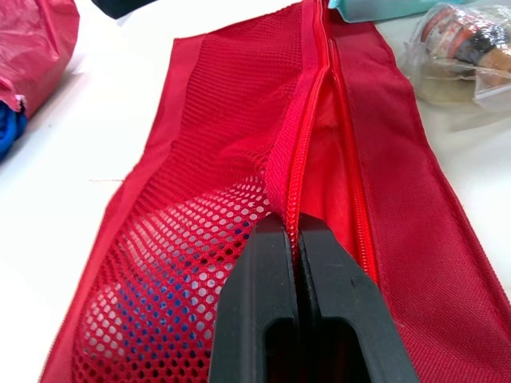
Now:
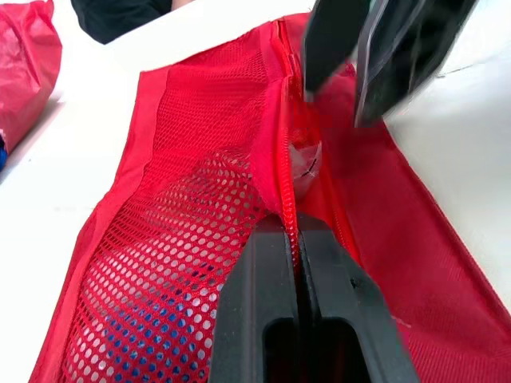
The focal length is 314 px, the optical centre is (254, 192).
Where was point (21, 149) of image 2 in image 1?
[40, 115]
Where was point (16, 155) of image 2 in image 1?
[36, 121]
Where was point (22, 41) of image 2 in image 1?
[42, 9]
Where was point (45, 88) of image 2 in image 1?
[63, 57]
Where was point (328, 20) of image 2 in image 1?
out of view
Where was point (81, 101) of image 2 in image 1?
[98, 72]
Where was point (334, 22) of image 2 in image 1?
out of view
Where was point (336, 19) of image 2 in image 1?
out of view
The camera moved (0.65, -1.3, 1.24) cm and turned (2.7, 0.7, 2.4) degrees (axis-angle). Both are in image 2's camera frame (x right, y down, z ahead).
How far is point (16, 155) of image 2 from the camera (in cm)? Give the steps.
Same point in image 1: (36, 121)
Lens distortion: small
Corrected for the turn = (36, 121) rotated by (-2.7, -0.7, -2.4) degrees = (30, 145)
Disparity in x = 30 - 16 = 14 px
Pixels from centre = 30 - 254 = -224 px
Depth = (focal length × move right - pixels from centre × move ahead) / disparity = (314 × 0.65 - (-224) × 1.24) / 14 = (204.1 - (-277.76)) / 14 = 481.86 / 14 = 34.4 cm
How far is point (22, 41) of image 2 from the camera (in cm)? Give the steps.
Same point in image 1: (42, 9)
Lens distortion: small
Corrected for the turn = (42, 9) rotated by (-2.7, -0.7, -2.4) degrees = (35, 36)
Disparity in x = 35 - 22 = 13 px
Pixels from centre = 35 - 254 = -219 px
Depth = (focal length × move right - pixels from centre × move ahead) / disparity = (314 × 0.65 - (-219) × 1.24) / 13 = (204.1 - (-271.56)) / 13 = 475.66 / 13 = 36.6 cm
